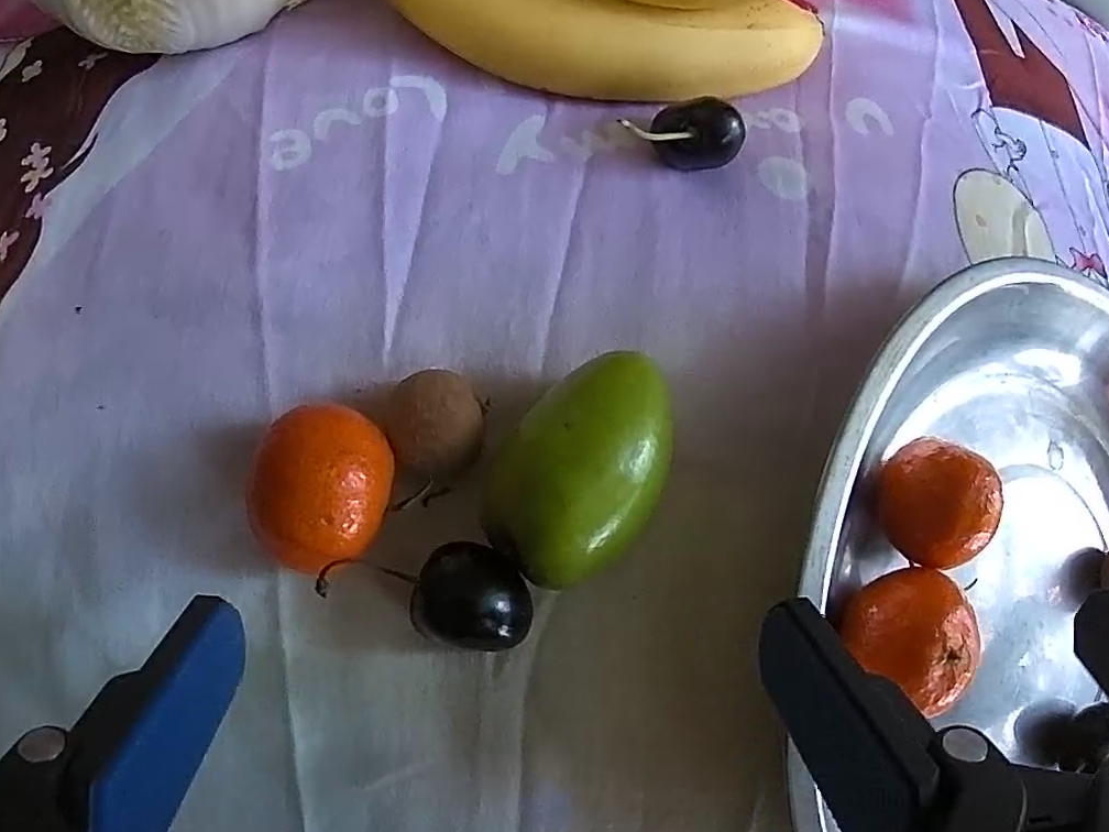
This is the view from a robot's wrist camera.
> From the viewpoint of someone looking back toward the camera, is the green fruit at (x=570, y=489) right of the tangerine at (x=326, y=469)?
no
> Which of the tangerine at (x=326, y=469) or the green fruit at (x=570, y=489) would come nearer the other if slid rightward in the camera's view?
the tangerine
